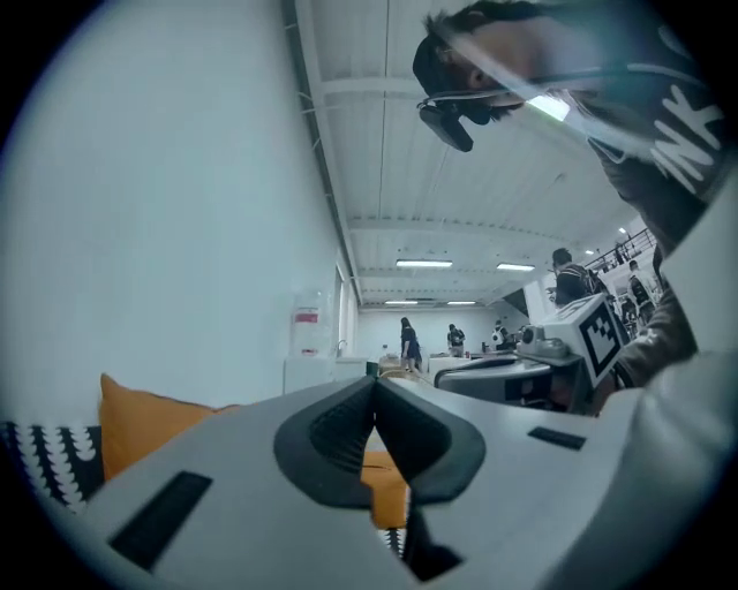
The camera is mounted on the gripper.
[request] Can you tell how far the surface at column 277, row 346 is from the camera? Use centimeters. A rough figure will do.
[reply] 95 cm
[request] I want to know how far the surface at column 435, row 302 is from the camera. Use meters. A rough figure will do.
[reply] 4.93 m
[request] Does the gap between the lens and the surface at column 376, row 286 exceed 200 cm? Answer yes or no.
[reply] Yes
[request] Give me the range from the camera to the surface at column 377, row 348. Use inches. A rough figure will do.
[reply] 183 in
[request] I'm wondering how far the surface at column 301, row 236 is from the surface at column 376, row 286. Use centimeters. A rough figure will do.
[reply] 348 cm
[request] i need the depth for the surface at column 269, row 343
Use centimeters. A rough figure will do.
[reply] 87 cm
